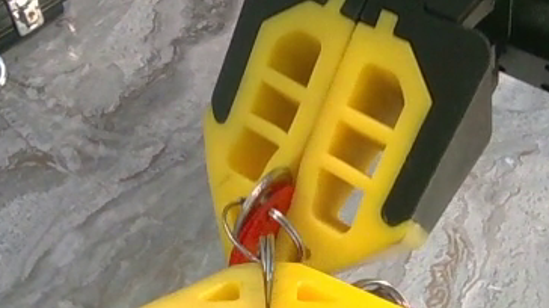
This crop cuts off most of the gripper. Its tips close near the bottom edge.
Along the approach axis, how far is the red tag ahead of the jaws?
25 mm
